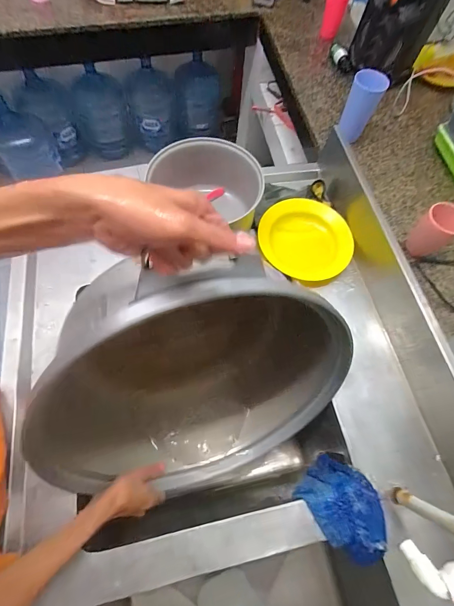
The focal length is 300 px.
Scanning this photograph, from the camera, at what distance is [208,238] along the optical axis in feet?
0.778

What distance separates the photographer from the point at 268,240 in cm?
72.2

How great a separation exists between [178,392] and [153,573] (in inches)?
11.42

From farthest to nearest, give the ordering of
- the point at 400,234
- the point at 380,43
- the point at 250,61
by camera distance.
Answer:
the point at 250,61
the point at 380,43
the point at 400,234

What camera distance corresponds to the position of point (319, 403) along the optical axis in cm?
57.2

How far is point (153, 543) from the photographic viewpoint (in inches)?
18.05

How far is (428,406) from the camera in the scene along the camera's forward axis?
21.12 inches

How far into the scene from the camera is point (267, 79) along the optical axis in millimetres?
1306

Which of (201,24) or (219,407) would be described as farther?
(201,24)

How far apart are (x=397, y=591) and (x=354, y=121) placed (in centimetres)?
96.8

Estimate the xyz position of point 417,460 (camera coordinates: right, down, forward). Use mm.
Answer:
(327, 270, 521)

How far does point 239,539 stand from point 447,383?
1.401ft

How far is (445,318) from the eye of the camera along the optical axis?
0.628 m

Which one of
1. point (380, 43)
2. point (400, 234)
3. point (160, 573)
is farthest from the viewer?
point (380, 43)

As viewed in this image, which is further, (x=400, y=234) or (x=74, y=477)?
(x=400, y=234)

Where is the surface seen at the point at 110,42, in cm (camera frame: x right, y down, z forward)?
(-42.3, -94.2, 110.0)

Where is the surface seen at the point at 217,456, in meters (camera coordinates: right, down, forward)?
(-0.020, 0.313, 0.620)

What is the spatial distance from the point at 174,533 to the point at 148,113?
192.3cm

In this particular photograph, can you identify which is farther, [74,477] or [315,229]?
[315,229]

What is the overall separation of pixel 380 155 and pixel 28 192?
2.925ft

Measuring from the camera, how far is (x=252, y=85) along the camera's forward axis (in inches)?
56.13

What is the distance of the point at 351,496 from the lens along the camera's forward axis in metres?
0.487

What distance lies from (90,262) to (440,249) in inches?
31.09
